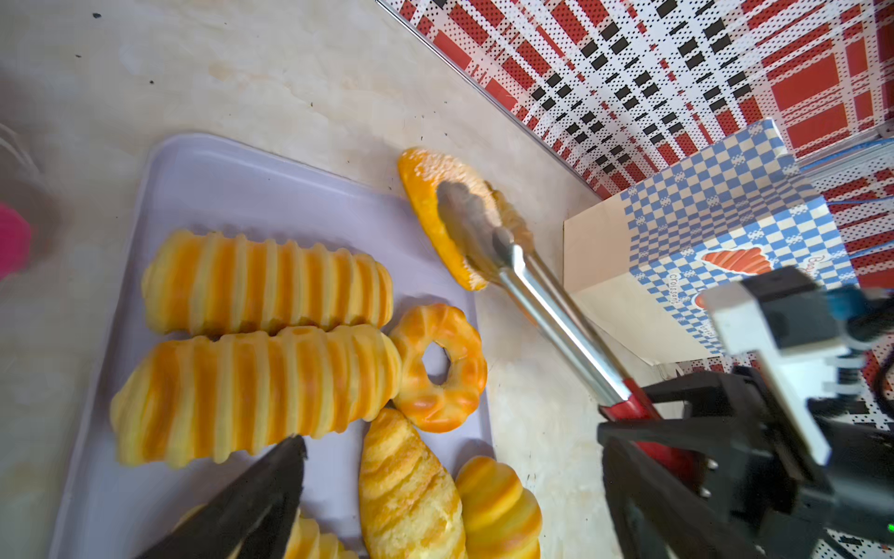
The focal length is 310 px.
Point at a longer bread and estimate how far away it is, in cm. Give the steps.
Location: (411, 507)
Edges: (359, 486), (453, 481)
Size in the image = sqrt((453 - 359)^2 + (486 - 481)^2) = 94 px
Actual size ≈ 6.5 cm
Distance = focal length * actual size / size in the image = 310 * 6.5 / 94 = 21.4 cm
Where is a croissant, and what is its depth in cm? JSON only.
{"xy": [209, 398], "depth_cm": 15.0}
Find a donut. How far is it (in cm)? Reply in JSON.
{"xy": [436, 406], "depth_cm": 25.6}
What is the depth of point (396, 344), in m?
0.256
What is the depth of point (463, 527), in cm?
23.0
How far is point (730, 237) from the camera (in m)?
0.339
